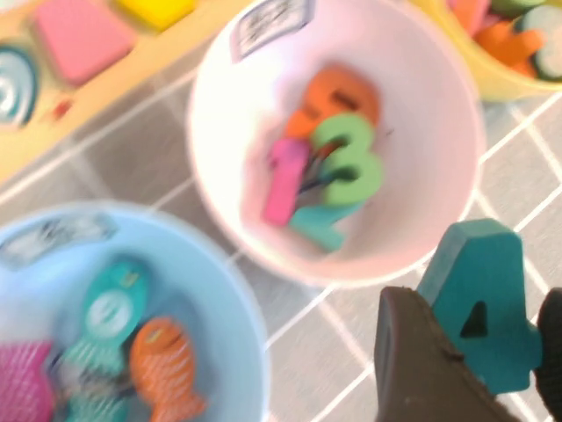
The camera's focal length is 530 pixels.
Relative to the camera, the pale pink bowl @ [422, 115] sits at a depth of 23 cm.
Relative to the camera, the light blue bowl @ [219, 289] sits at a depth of 20 cm.
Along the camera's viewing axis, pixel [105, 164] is 23 cm out.
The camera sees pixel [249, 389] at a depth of 19 cm.
